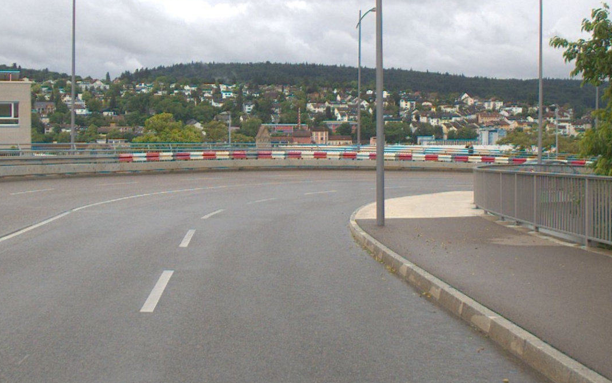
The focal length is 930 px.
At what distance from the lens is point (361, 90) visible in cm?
5303

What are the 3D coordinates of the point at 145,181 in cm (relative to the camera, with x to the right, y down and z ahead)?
(-614, -36, 3534)

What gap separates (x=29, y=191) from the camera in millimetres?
27704

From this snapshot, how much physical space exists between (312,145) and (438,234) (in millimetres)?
34238

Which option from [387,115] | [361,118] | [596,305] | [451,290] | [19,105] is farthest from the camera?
[19,105]

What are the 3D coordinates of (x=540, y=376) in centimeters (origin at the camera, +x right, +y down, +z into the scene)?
(163, 122, 667)

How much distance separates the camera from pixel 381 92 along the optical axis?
724 inches

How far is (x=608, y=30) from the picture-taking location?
13.8 m

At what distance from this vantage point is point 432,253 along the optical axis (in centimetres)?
1328

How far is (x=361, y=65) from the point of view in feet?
174

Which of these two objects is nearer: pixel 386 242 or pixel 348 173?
pixel 386 242

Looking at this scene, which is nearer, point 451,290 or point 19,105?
point 451,290

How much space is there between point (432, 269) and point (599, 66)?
15.6 feet

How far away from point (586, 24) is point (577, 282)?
5.07 m

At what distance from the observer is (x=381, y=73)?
1835 cm

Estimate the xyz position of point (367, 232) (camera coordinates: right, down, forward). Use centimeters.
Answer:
(110, 71, 1706)

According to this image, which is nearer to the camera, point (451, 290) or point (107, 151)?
point (451, 290)

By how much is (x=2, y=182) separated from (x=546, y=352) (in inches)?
1074

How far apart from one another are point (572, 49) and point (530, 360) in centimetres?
819

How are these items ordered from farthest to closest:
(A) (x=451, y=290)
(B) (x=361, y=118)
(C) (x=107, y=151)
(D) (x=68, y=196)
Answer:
(B) (x=361, y=118) → (C) (x=107, y=151) → (D) (x=68, y=196) → (A) (x=451, y=290)

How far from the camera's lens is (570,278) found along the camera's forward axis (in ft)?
34.2

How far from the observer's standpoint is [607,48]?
14000 millimetres

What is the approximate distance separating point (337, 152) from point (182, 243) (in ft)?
120
